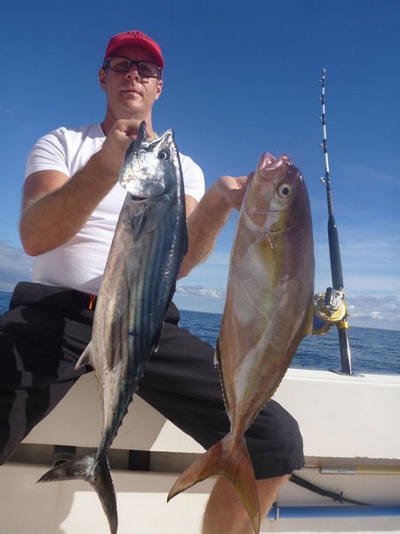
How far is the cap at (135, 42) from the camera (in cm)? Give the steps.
Endpoints: (104, 53), (164, 60)
Physical size ≈ 17.0 cm
Apparent size = √((164 - 104)² + (60 - 53)²) = 60 px
Focal length ≈ 430 px
Depth = focal length × physical size / apparent size = 430 × 17.0 / 60 = 121.8 cm
